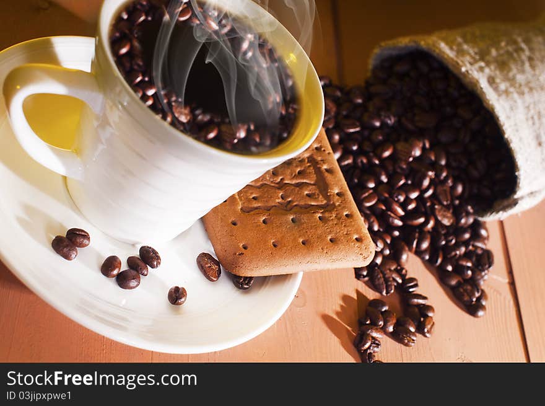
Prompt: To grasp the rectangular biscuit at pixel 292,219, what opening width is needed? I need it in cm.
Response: ~6.0 cm

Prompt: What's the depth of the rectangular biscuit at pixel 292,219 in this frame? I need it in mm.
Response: ~356 mm

